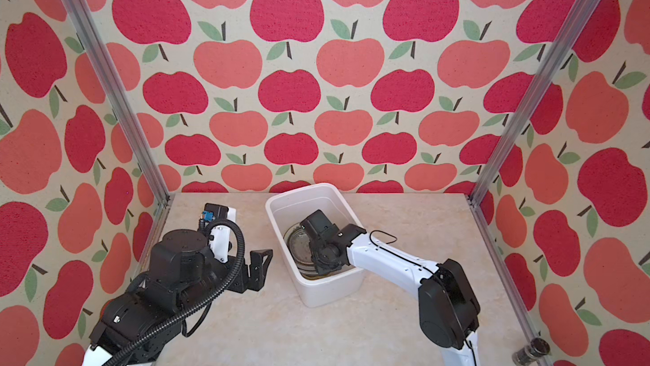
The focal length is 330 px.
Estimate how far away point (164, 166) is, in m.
1.171
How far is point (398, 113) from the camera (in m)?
1.035
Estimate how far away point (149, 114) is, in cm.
101.6
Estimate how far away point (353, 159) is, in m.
1.158
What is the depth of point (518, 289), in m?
1.036
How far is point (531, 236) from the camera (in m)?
0.967
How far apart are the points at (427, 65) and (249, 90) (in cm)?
51.1
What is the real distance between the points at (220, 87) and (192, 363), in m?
0.772
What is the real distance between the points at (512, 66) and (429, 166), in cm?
37.5
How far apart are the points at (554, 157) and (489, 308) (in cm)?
44.8
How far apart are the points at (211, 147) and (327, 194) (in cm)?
43.3
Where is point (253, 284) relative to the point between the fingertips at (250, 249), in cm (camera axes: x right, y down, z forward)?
1.8, 5.3, -8.2
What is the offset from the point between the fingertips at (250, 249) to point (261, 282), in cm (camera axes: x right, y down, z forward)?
3.1, 4.9, -8.5
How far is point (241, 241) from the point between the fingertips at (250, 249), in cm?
19.7
